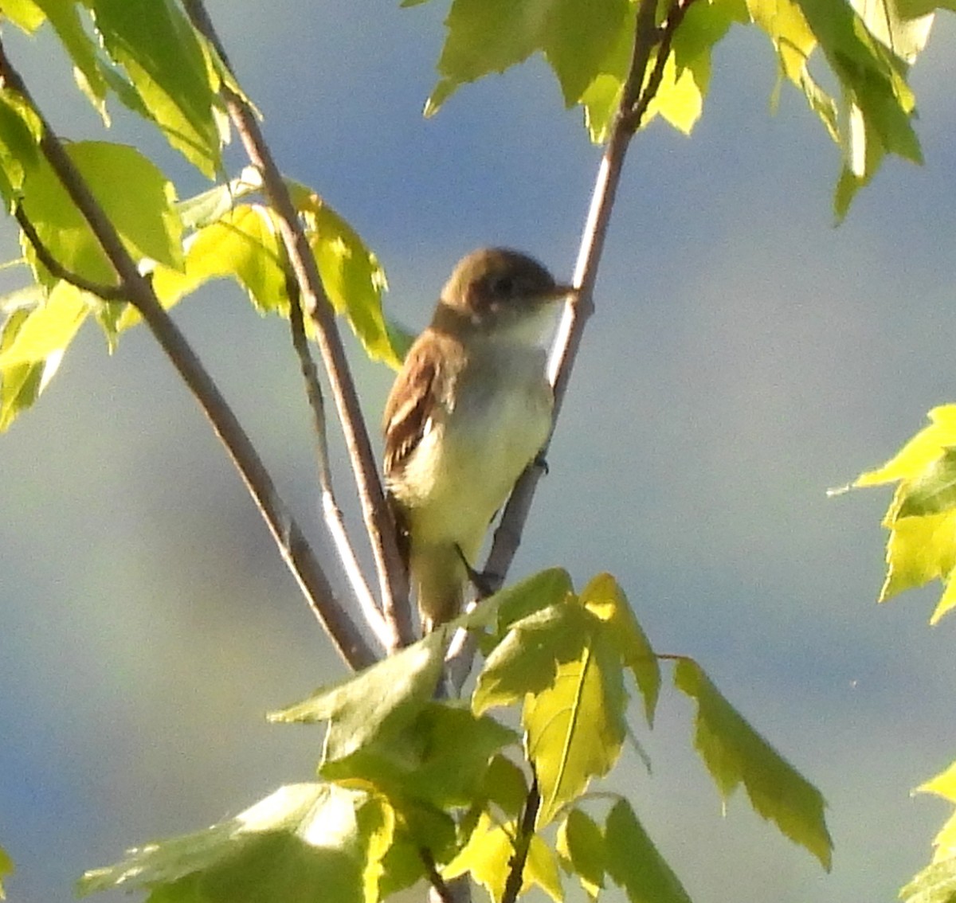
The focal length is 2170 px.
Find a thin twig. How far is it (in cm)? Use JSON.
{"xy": [326, 471], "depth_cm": 61.4}
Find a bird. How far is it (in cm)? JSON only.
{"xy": [468, 420], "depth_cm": 77.3}
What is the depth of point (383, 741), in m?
0.476
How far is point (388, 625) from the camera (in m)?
0.593
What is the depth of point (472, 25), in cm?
50.7
